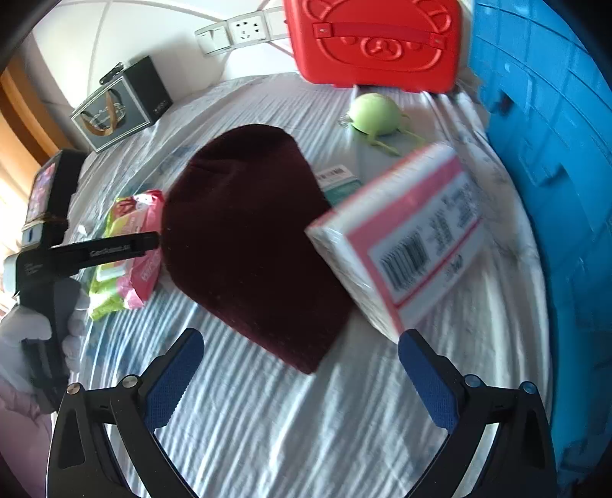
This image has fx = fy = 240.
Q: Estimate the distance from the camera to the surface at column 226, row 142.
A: Roughly 180 millimetres.
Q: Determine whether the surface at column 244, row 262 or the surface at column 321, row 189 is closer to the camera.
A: Going with the surface at column 244, row 262.
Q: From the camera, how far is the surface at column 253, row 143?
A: Depth: 185 millimetres.
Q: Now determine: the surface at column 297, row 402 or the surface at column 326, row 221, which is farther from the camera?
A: The surface at column 297, row 402 is more distant.
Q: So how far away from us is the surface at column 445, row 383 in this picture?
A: The surface at column 445, row 383 sits about 63 millimetres away.
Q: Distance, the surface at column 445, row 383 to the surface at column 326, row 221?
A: The distance is about 96 millimetres.
